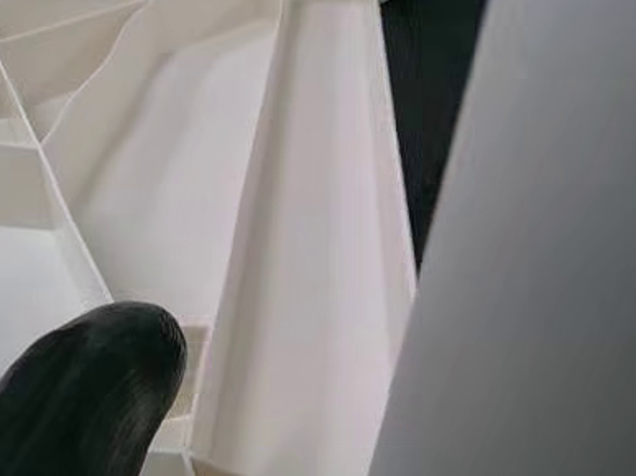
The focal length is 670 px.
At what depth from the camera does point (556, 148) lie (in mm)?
73

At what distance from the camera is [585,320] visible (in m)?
0.067

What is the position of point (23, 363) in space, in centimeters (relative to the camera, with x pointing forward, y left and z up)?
(7.3, 3.3, -1.4)

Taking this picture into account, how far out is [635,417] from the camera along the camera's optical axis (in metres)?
0.064

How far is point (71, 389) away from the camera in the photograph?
0.070m

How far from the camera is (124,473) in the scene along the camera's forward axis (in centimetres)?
7.3

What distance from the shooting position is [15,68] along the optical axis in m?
0.242

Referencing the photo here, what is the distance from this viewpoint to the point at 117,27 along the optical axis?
27.5 cm

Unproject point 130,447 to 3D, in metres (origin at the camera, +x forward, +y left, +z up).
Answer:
(0.075, 0.021, -0.024)

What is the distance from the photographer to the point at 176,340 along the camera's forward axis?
0.096 metres

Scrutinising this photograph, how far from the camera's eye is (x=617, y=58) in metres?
0.067
